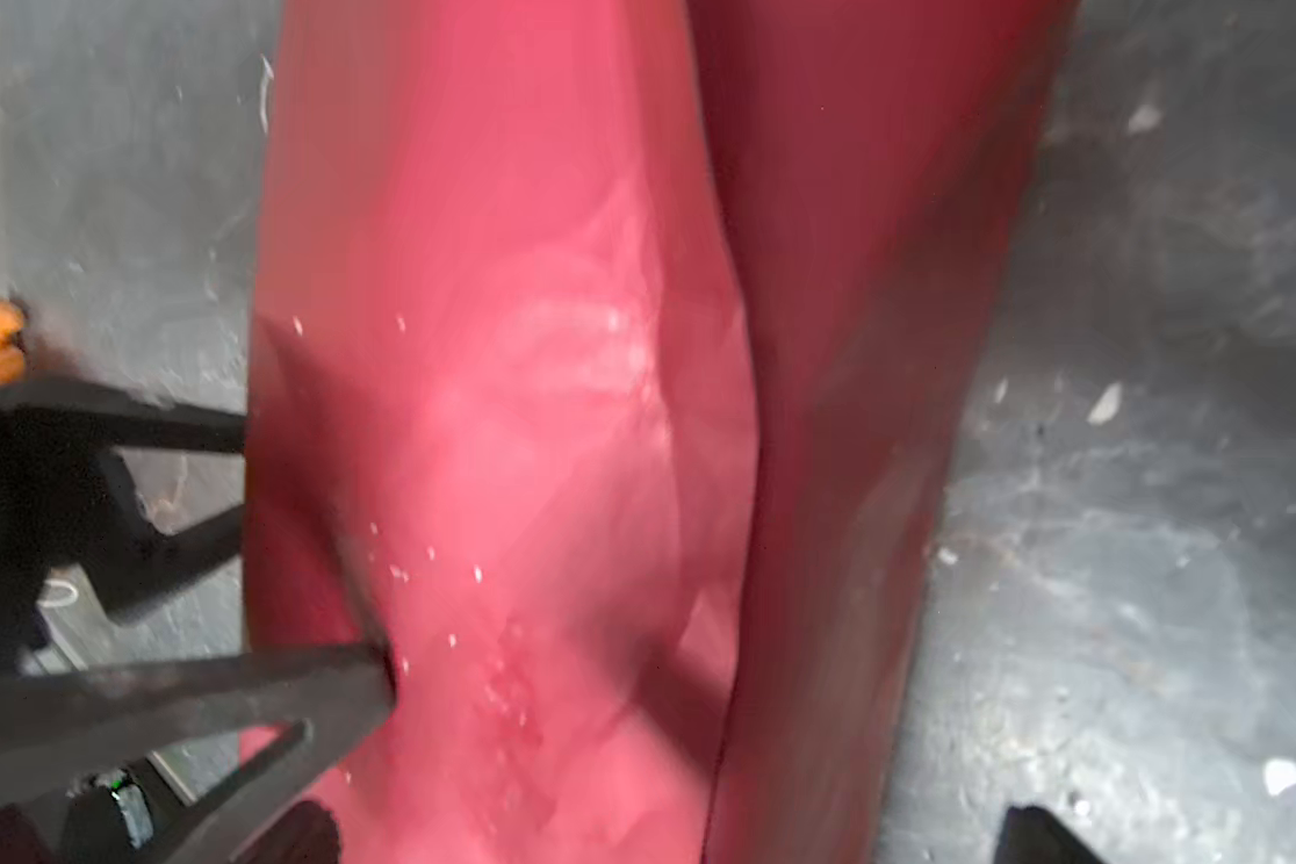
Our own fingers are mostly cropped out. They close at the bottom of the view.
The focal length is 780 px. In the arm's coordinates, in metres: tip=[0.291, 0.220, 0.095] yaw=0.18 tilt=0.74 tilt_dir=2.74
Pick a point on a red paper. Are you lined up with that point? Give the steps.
Red paper: pixel (506, 418)
Spot straight below the gripper: (712, 799)
Offset right in the picture ≈ -0.031 m
Offset up in the picture ≈ 0.045 m
Picture right, in the arm's axes = (cos(yaw), sin(yaw)) = (cos(0.18), sin(0.18)) = (0.984, 0.179)
Picture up, in the arm's axes = (-sin(yaw), cos(yaw)) = (-0.179, 0.984)
Move = offset right × picture right + offset up × picture up = -0.031 × (0.984, 0.179) + 0.045 × (-0.179, 0.984) = (-0.039, 0.039) m
Target = tip + move = (0.291, 0.220) + (-0.039, 0.039) = (0.252, 0.259) m
Length of the move = √((-0.039)² + 0.039²) = 0.055 m
Lined up (within 0.02 m)? 0.055 ≥ 0.02, so no
